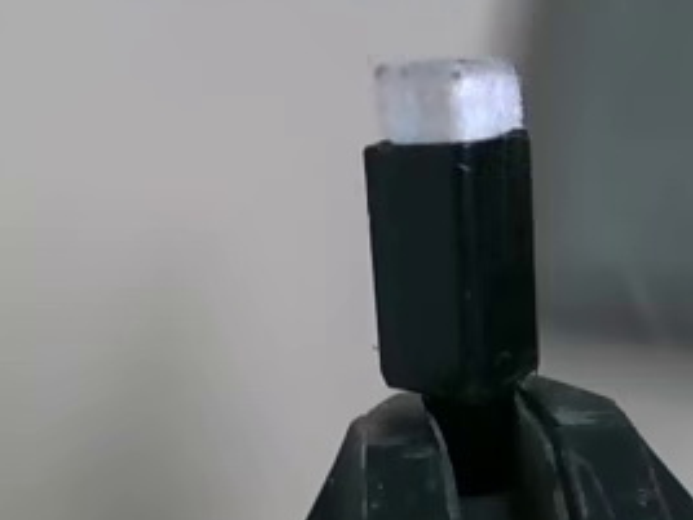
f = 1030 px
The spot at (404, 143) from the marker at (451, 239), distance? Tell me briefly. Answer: About 0.9 cm apart.
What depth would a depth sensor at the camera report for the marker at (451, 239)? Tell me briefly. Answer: 8.7 cm from the camera.
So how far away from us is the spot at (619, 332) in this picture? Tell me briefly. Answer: Around 22.1 cm.
